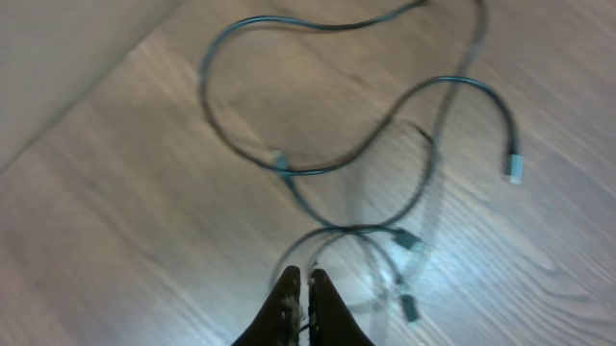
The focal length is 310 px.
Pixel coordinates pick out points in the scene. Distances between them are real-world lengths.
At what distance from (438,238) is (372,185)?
3.27 inches

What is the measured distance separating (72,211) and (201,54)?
22.1 centimetres

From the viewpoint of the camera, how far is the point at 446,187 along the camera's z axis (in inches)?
12.29

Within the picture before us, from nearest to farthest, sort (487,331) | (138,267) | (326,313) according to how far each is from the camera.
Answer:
(326,313) < (487,331) < (138,267)

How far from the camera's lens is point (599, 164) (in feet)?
1.002

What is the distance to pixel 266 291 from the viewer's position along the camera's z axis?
313mm

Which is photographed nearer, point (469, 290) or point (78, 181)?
point (469, 290)

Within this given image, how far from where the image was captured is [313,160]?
323 millimetres

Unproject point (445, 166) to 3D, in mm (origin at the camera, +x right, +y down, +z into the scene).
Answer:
(138, -7, 314)

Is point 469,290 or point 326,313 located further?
point 469,290

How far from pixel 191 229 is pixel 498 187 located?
315 mm

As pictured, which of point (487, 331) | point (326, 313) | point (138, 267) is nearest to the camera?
point (326, 313)

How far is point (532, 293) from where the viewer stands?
0.297 meters

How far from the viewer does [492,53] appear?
32.3 cm

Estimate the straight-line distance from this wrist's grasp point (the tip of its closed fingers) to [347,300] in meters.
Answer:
0.234

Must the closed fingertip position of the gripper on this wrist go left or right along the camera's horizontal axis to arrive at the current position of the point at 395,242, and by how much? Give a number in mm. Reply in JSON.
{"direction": "right", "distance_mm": 87}

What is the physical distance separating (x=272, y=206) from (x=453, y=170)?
186 millimetres

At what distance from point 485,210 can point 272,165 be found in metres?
0.218

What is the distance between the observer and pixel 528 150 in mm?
311

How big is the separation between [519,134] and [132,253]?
0.417m

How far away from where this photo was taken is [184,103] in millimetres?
338

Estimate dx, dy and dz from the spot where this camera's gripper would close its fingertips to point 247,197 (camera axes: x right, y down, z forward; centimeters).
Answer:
(-6.2, -0.9, 22.9)

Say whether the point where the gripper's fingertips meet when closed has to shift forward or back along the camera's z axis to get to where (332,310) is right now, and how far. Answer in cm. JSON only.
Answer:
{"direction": "back", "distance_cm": 2.9}

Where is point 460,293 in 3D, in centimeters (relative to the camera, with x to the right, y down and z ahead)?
(14.7, 11.7, 30.1)

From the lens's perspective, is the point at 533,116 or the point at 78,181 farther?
the point at 78,181

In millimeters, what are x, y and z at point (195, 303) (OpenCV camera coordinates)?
(-115, 132, 316)

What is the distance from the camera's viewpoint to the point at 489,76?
32.1cm
